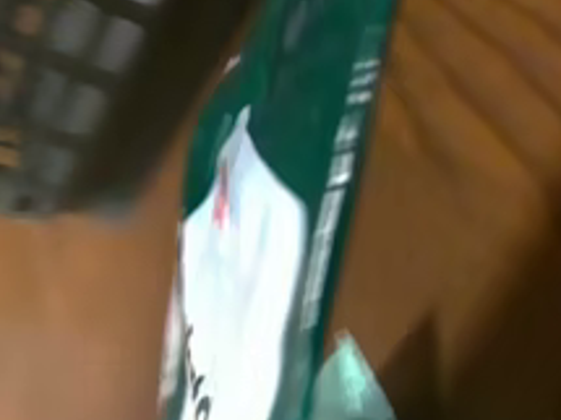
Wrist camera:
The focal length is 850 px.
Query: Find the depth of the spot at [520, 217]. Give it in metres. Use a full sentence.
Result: The range from the camera to the spot at [520, 217] is 0.220 metres.
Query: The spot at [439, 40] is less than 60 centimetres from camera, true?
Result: Yep
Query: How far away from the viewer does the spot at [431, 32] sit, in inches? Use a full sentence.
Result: Seen from the camera, the spot at [431, 32] lies at a depth of 11.3 inches.
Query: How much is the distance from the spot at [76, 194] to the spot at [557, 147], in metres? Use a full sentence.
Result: The vector from the spot at [76, 194] to the spot at [557, 147] has a length of 0.281 metres.
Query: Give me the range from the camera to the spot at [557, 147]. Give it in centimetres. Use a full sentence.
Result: The spot at [557, 147] is at a depth of 22.0 centimetres.
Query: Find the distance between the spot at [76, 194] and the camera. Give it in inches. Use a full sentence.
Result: The camera sees the spot at [76, 194] at a depth of 17.3 inches.
